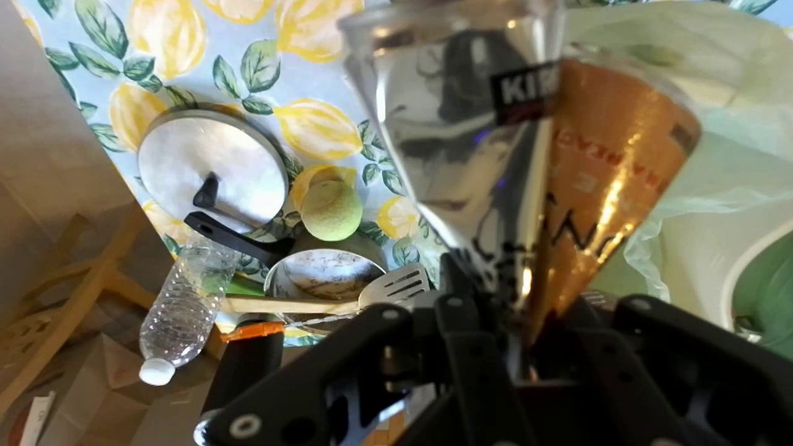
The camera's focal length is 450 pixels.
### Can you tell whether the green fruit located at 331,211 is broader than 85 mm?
No.

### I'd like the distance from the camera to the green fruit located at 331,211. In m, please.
0.47 m.

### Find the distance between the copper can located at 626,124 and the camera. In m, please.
0.12 m.

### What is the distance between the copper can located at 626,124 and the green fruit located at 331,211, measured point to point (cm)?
38 cm.

